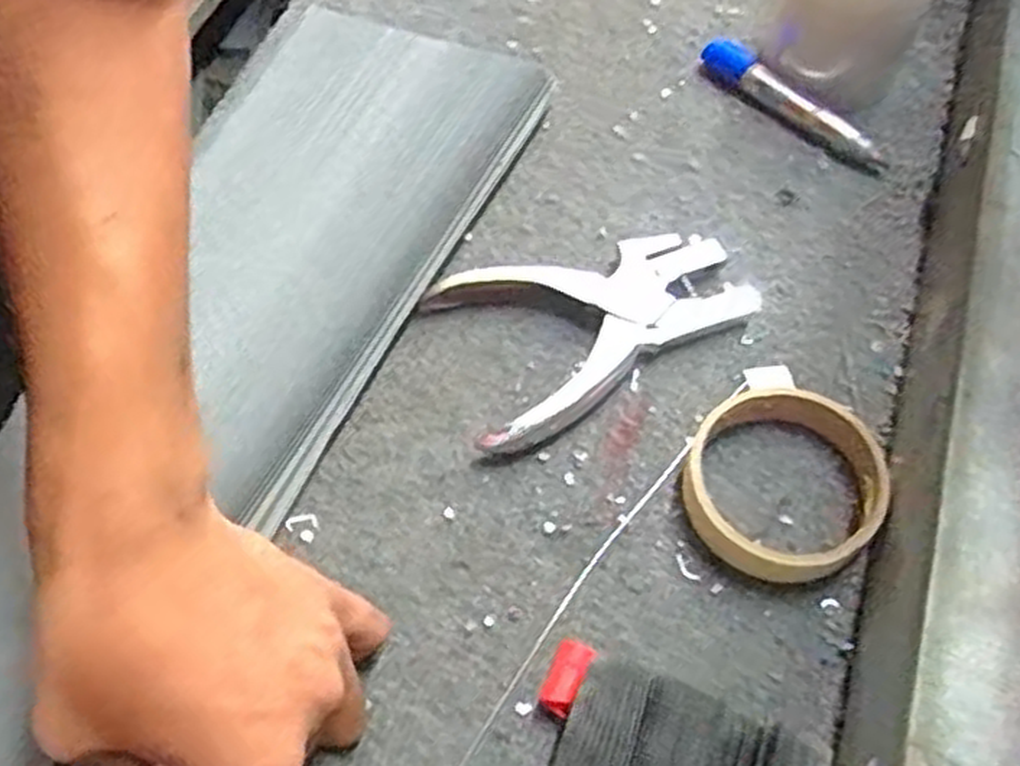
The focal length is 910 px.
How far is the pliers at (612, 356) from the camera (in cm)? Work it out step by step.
Edges: (419, 309), (761, 298)
True size across the line of sight ≈ 17.1 cm
Size in the image = √((761 - 419)² + (309 - 298)²) = 342 px
Distance from the camera = focal length · true size / size in the image = 910 · 17.1 / 342 = 45.5 cm
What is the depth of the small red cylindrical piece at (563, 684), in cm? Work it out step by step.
Edges: (582, 641), (546, 713)
True size across the line of sight ≈ 3.2 cm
Size in the image = √((582 - 546)² + (713 - 641)²) = 80 px
Distance from the camera = focal length · true size / size in the image = 910 · 3.2 / 80 = 36.4 cm
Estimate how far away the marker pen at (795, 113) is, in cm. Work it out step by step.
Edges: (701, 49), (887, 162)
True size across the line of sight ≈ 12.3 cm
Size in the image = √((887 - 701)² + (162 - 49)²) = 218 px
Distance from the camera = focal length · true size / size in the image = 910 · 12.3 / 218 = 51.3 cm
